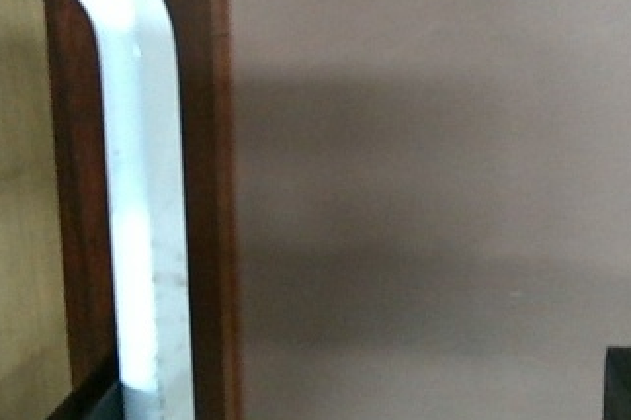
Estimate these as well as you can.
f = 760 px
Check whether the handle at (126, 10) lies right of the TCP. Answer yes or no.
No.
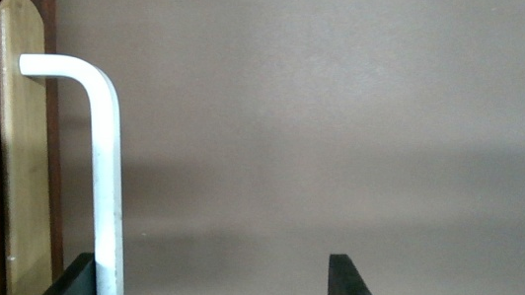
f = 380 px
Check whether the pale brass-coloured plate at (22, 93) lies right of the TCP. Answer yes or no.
No.
